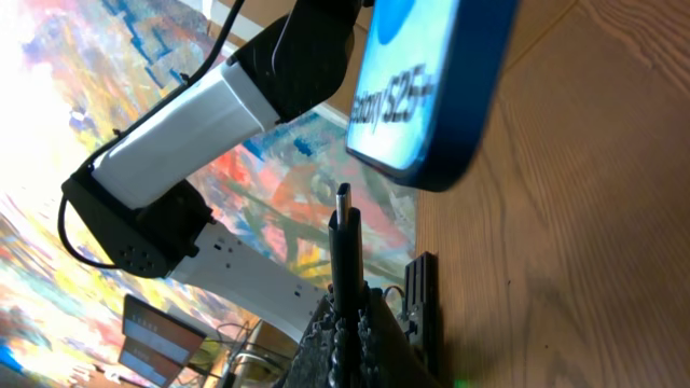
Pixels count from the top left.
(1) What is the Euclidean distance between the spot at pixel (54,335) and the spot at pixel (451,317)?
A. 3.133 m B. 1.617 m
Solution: A
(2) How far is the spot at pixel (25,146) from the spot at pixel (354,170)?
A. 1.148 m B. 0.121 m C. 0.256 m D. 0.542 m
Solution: A
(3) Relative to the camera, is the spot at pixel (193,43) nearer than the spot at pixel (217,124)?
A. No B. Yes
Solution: A
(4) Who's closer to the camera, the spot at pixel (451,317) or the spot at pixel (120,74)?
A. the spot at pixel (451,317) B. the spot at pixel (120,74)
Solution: A
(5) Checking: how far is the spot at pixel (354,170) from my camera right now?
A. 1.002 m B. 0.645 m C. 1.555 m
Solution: A
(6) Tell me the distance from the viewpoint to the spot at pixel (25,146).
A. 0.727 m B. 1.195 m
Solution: B
